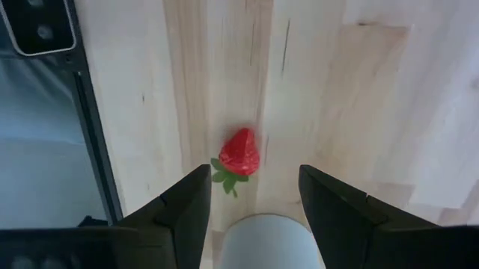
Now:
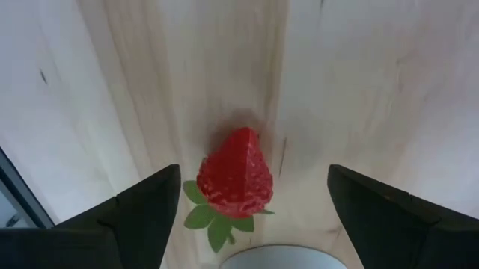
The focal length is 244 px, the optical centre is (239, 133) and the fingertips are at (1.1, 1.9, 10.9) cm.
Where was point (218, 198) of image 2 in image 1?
[230, 162]
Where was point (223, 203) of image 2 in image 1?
[232, 164]
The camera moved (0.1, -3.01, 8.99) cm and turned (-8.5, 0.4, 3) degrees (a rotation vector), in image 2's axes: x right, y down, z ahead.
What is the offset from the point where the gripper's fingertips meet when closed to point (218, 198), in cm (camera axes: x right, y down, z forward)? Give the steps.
Same point in image 1: (230, 162)
Lens distortion: small
Without the rotation = (230, 162) rotated by (8.5, -0.4, -3) degrees = (229, 126)
Disparity in y = 126 - 198 = -72 px
Pixels from centre = 126 - 133 = -7 px
Depth = (focal length * move down - pixels from centre * move ahead) / disparity = (244 * (-3.01) - (-7) * 8.99) / (-72) = (-734.44 - (-62.93)) / (-72) = -671.51 / (-72) = 9.3 cm
Right of the camera = (x - centre x) * depth / focal length = (218 - 239) * 9.3 / 244 = -0.8 cm
Down from the camera = (y - centre y) * depth / focal length = (198 - 133) * 9.3 / 244 = 2.5 cm
From the fingertips = (right, down, depth) - fingertips = (-0.8, 2.5, 9.3) - (1.1, 1.9, 10.9) = (-1.9, 0.6, -1.6) cm
Between the fingers? yes
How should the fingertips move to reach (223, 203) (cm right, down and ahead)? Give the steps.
Same point in image 1: (232, 164)
Lens distortion: small
Without the rotation = (232, 164) rotated by (8.5, -0.4, -3) degrees = (231, 128)
Disparity in y = 128 - 203 = -75 px
Pixels from centre = 128 - 133 = -5 px
Depth = (focal length * move down - pixels from centre * move ahead) / disparity = (244 * (-3.01) - (-5) * 8.99) / (-75) = (-734.44 - (-44.95)) / (-75) = -689.49 / (-75) = 9.2 cm
Right of the camera = (x - centre x) * depth / focal length = (223 - 239) * 9.2 / 244 = -0.6 cm
Down from the camera = (y - centre y) * depth / focal length = (203 - 133) * 9.2 / 244 = 2.6 cm
From the fingertips = (right, down, depth) - fingertips = (-0.6, 2.6, 9.2) - (1.1, 1.9, 10.9) = (-1.7, 0.7, -1.7) cm
Between the fingers? yes
